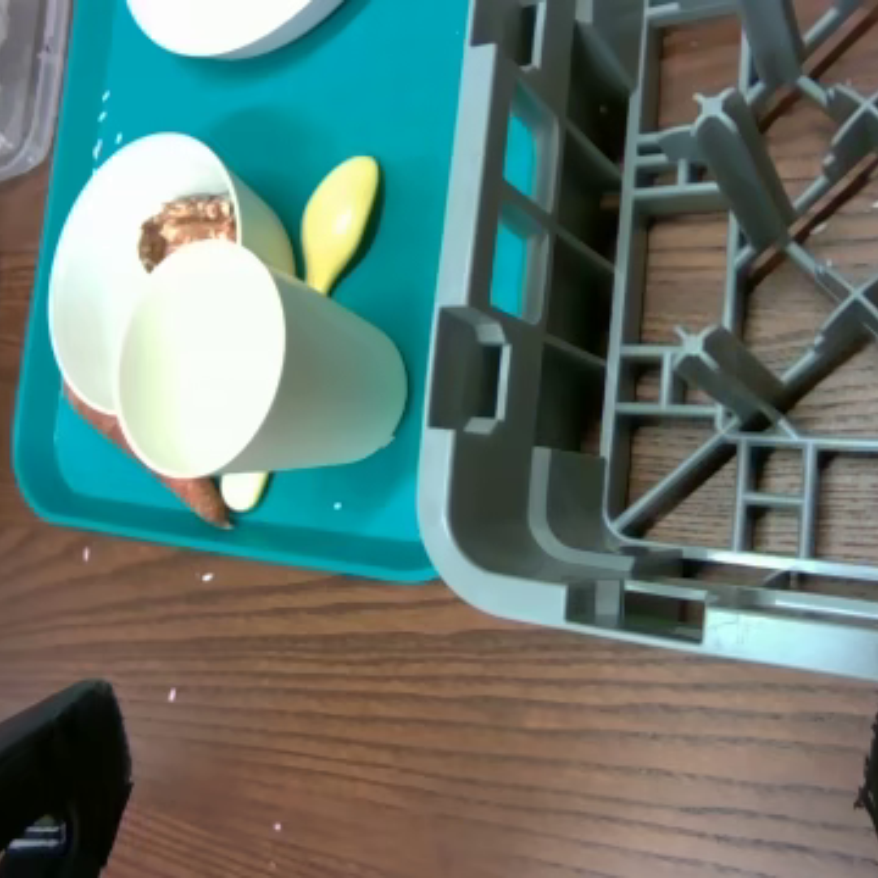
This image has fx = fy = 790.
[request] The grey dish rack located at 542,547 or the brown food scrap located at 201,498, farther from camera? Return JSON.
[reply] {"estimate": "brown food scrap"}
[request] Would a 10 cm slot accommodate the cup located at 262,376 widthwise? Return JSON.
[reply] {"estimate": true}
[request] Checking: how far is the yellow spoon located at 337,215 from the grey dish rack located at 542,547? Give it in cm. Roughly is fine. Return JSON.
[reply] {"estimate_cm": 18}
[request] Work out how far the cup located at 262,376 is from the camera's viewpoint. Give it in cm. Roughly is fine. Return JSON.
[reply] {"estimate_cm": 24}
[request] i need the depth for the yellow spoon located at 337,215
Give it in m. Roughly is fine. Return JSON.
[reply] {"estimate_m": 0.33}
